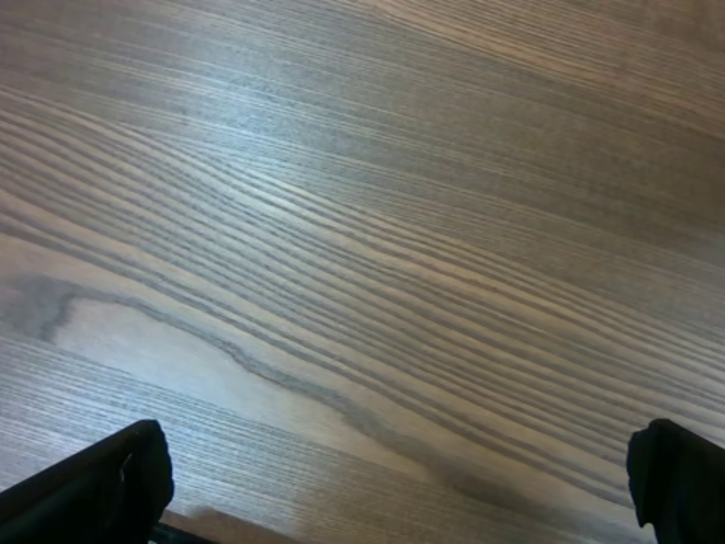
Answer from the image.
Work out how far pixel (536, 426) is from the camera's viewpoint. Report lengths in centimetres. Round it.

30 cm

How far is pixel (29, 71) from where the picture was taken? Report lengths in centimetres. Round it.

35 cm

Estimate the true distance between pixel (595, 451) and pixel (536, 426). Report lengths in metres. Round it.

0.04 m

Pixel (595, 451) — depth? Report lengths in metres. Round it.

0.29 m

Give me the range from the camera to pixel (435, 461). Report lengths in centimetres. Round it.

31 cm

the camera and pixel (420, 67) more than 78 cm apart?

no

